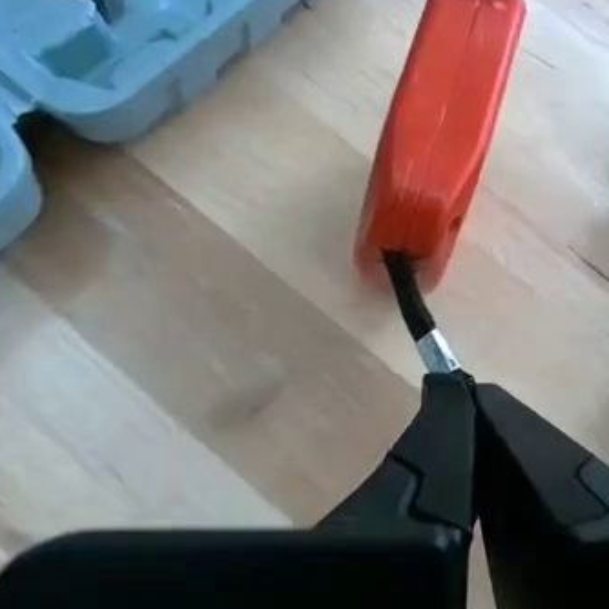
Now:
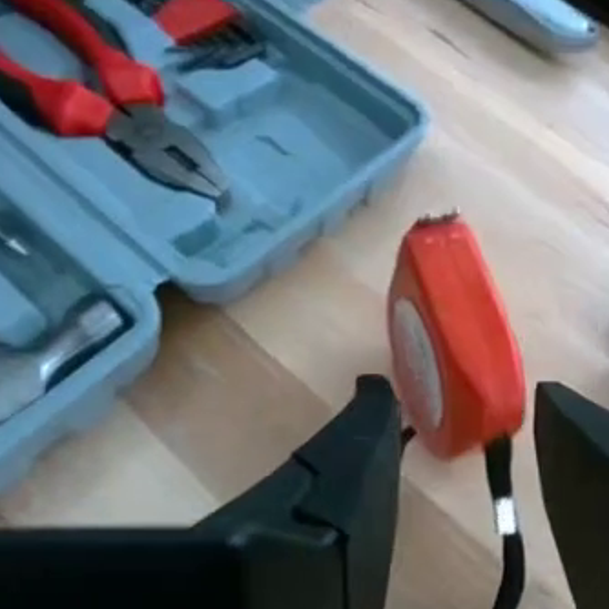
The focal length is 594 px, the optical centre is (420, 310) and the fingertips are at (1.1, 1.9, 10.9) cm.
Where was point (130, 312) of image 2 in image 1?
out of view
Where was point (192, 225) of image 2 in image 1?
[65, 33]
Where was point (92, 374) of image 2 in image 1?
out of view
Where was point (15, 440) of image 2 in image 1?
out of view
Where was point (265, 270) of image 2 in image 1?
[173, 96]
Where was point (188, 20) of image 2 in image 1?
out of view
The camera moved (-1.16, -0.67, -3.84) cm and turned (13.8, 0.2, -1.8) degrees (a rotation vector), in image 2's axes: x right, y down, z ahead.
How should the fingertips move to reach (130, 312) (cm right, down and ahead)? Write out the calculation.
Match in image 1: out of view, so can't triangulate
Depth by eye ≈ 17.7 cm
Right of the camera = (x − centre x) × depth ÷ focal length = (130 − 420) × 17.7 ÷ 594 = -8.6 cm
Down from the camera = (y − centre y) × depth ÷ focal length = (312 − 310) × 17.7 ÷ 594 = 0.1 cm
Offset = (right, down, depth) − fingertips = (-8.6, 0.1, 17.7) − (1.1, 1.9, 10.9) = (-9.7, -1.8, 6.8) cm
Between the fingers? no
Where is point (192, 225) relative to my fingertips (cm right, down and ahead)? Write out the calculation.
Match in image 1: (65, 33)
Lens distortion: small
With the camera's turn undone = (65, 33) rotated by (-13.8, -0.2, 1.8) degrees = (96, 182)
Shift in x = 96 − 192 = -96 px
Pixels from centre = 96 − 420 = -324 px
Depth = (focal length × move right − pixels from centre × move ahead) ÷ shift = (594 × (-1.16) − (-324) × (-3.84)) ÷ (-96) = (-689.04 − 1244.16) ÷ (-96) = -1933.2 ÷ (-96) = 20.1 cm
Right of the camera = (x − centre x) × depth ÷ focal length = (192 − 420) × 20.1 ÷ 594 = -7.7 cm
Down from the camera = (y − centre y) × depth ÷ focal length = (225 − 310) × 20.1 ÷ 594 = -2.9 cm
Offset = (right, down, depth) − fingertips = (-7.7, -2.9, 20.1) − (1.1, 1.9, 10.9) = (-8.8, -4.8, 9.2) cm
Between the fingers? no
